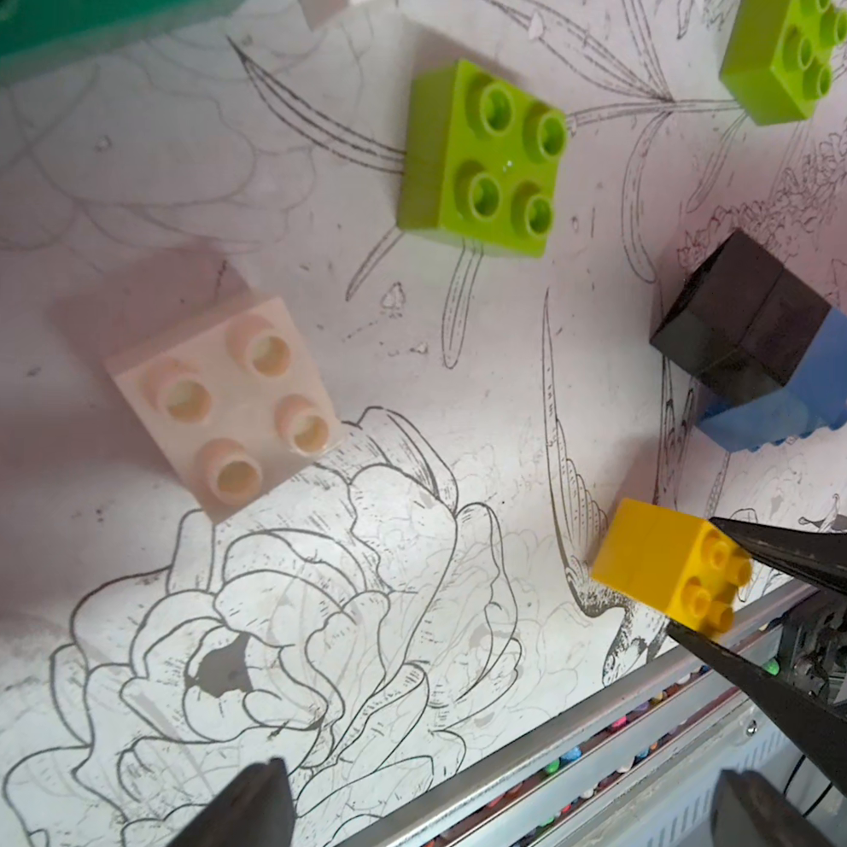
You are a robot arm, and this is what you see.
Quick one: is the started giraffe at 761,345 leftward of the tool tip? (yes/no)
Answer: no
Up or down, and how much, to bring the fingers in line with the started giraffe at 761,345 in the wrist camera picture (centimeters)? Leave out the unit. Count up as positive.
Answer: +4.1
Please estimate how far the started giraffe at 761,345 lies ahead of the gripper tips along its pointing axis. Use centimeters. Leave out the unit.
Answer: 11.6
